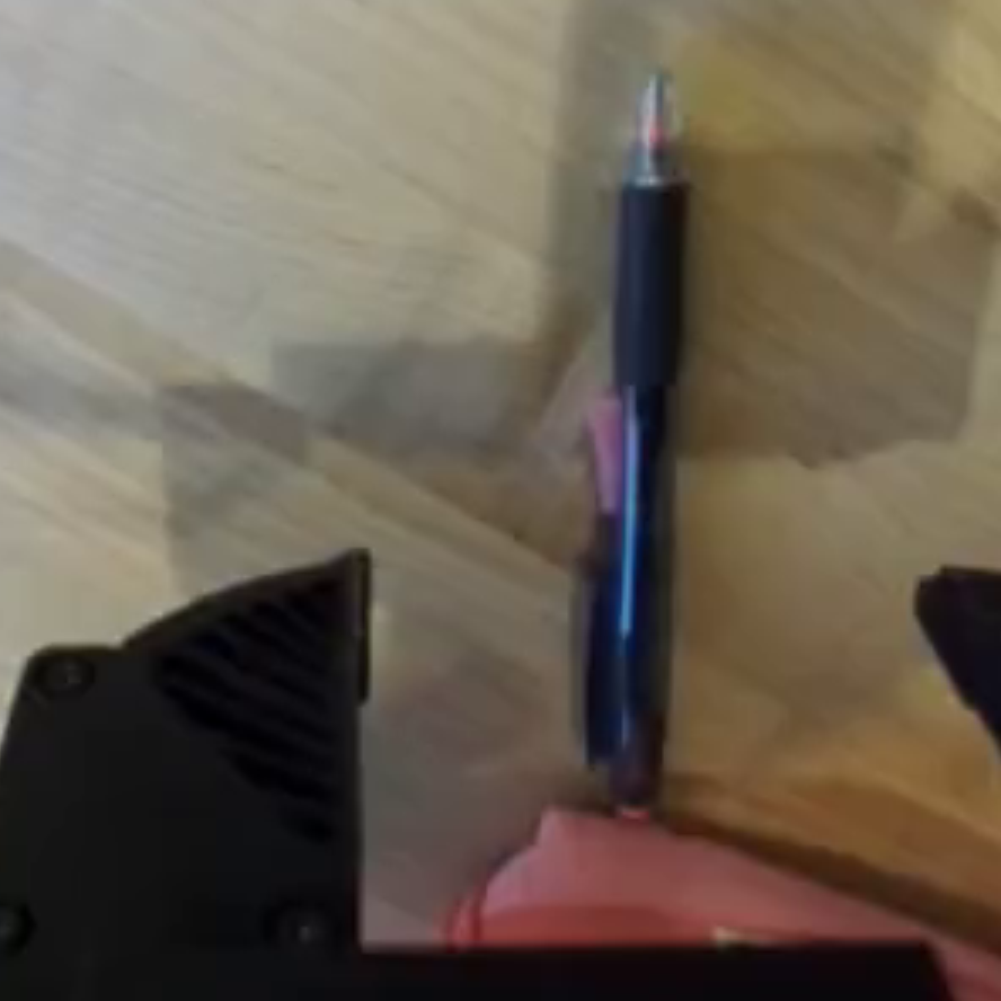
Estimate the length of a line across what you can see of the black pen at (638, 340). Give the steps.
Physical span ≈ 14.2 cm
Edges: (622, 809), (647, 86)
Span in pixels = √((647 - 622)² + (809 - 86)²) = 723 px
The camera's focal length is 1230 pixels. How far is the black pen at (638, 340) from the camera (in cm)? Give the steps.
Distance = focal length · physical span / span in pixels = 1230 · 14.2 / 723 = 24.2 cm
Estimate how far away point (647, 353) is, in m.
0.215
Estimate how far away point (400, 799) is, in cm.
26.3
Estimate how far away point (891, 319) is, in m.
0.220
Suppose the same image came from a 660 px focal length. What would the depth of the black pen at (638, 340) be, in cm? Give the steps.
Distance = focal length · physical span / span in pixels = 660 · 14.2 / 723 = 13.0 cm
